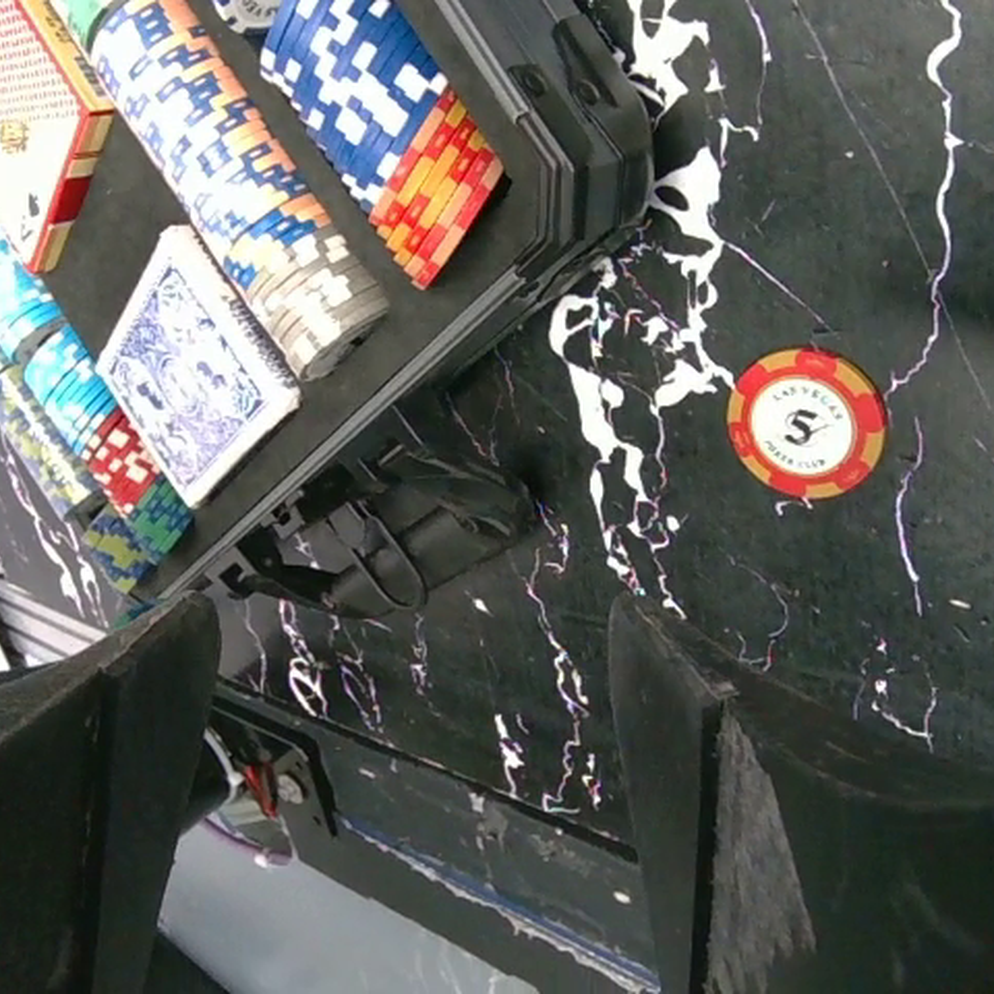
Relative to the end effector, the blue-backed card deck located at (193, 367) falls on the left.
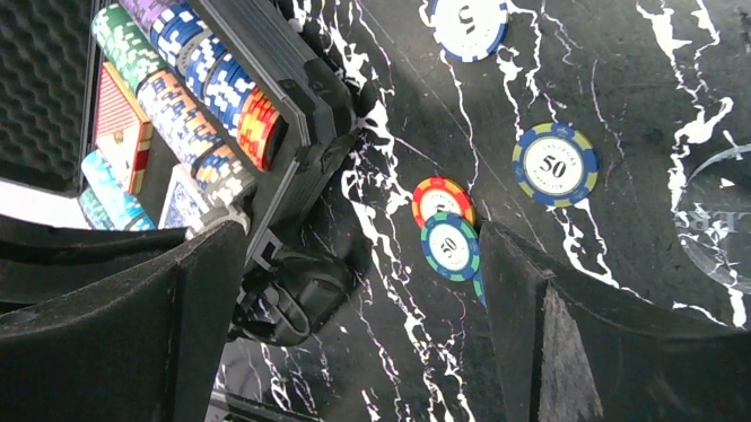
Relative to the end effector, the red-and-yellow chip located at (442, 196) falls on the right.
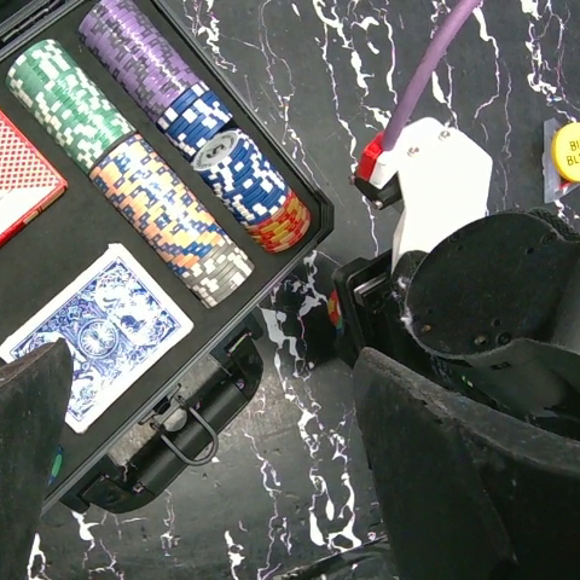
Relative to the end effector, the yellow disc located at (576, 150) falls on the right.
